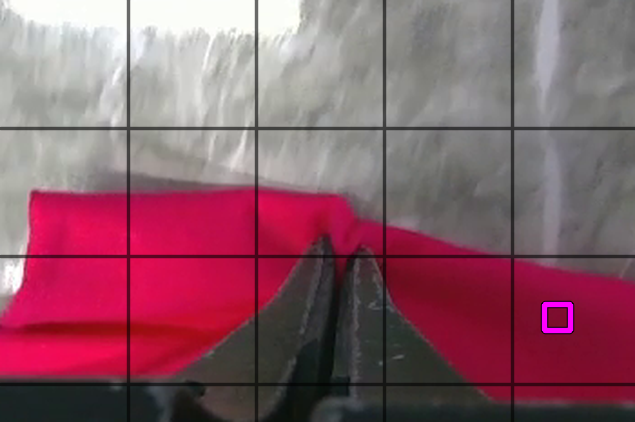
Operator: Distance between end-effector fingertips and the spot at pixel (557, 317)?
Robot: 4.8 cm
